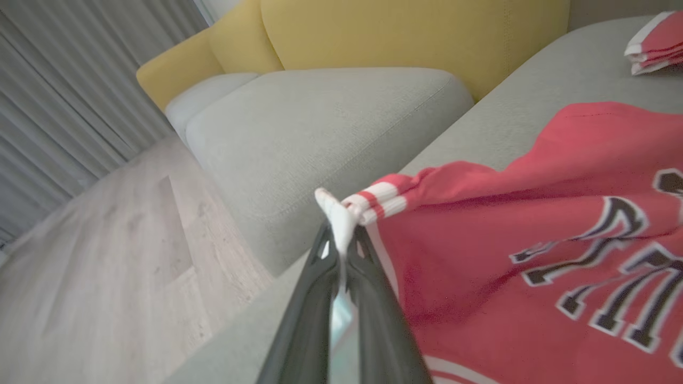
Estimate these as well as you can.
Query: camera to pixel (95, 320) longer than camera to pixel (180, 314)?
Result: yes
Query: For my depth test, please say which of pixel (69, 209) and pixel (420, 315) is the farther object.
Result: That would be pixel (69, 209).
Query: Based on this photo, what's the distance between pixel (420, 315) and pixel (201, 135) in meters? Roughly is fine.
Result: I get 0.97 metres.
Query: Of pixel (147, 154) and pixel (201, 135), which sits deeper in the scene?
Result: Pixel (147, 154) is further away.
